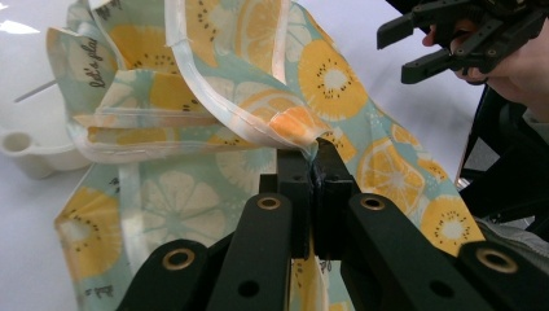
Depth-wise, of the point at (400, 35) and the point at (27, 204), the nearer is the point at (27, 204).
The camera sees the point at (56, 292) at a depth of 6 inches.
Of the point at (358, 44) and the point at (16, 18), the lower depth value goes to the point at (16, 18).
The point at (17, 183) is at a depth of 7 inches.
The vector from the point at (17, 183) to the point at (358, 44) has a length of 16 inches.
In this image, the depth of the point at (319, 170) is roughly 3 inches.
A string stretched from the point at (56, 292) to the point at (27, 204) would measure 2 inches.
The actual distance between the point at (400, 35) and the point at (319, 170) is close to 11 inches.
